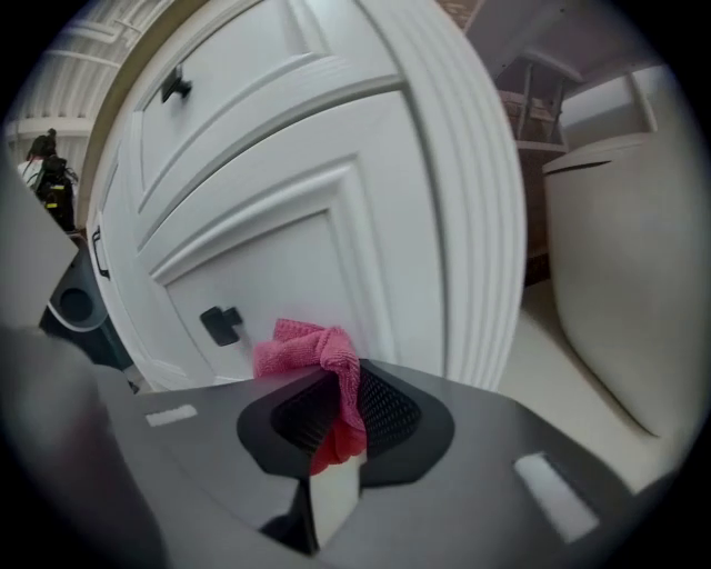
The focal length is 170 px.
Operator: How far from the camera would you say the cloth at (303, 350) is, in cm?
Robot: The cloth at (303, 350) sits about 10.0 cm away.
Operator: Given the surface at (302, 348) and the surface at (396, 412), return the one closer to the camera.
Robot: The surface at (396, 412) is in front.
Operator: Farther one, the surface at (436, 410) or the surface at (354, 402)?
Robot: The surface at (354, 402) lies farther out.
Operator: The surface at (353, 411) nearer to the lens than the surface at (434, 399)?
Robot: no
